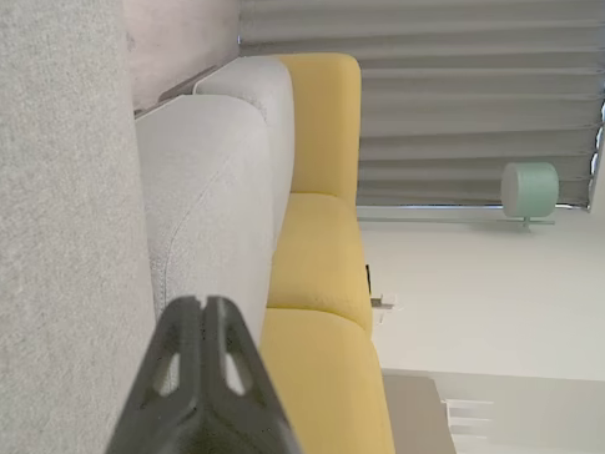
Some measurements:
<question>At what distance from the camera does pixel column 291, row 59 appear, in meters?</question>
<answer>2.896 m</answer>
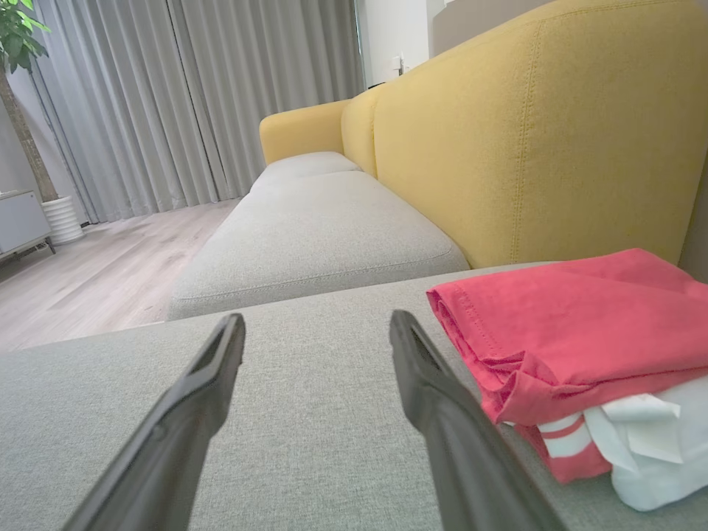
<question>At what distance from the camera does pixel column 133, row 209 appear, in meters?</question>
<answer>3.479 m</answer>
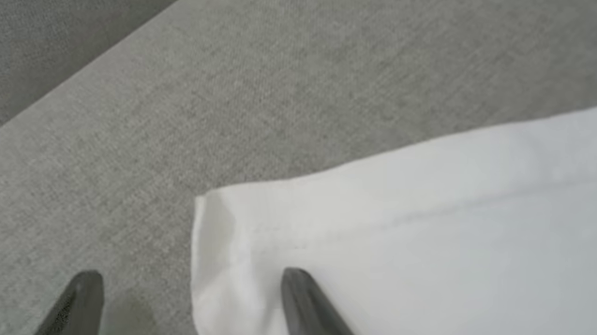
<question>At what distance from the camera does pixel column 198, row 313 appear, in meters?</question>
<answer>0.098 m</answer>
